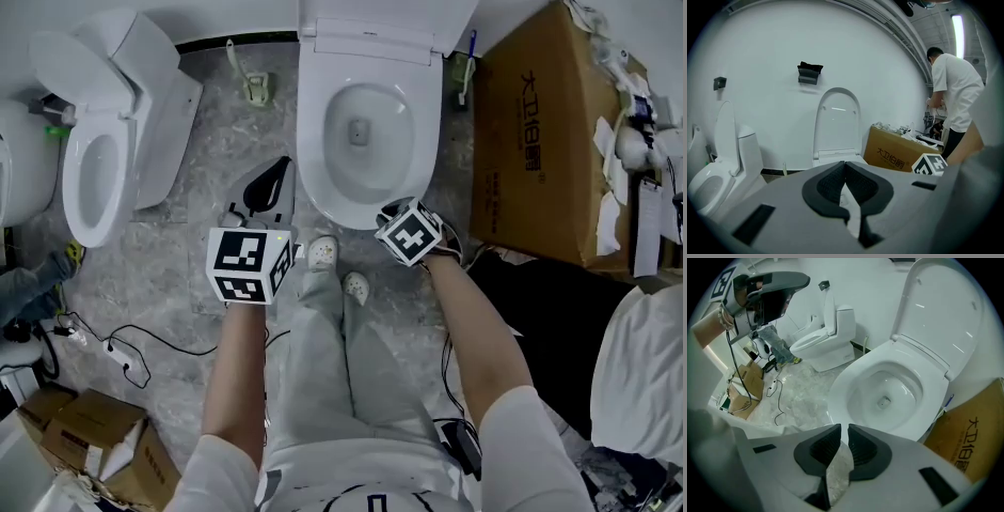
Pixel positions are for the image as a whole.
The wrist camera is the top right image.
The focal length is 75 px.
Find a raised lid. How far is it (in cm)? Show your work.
Position in the image: (837, 121)
Opposite edges: (834, 88), (837, 149)
Size in the image = √((837 - 834)² + (149 - 88)²) = 61 px
Physical size ≈ 48.2 cm
Distance = focal length · physical size / size in the image = 75 · 48.2 / 61 = 59.3 cm
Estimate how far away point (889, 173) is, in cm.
6.6
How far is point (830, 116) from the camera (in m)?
0.55
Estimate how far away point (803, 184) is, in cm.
5.0
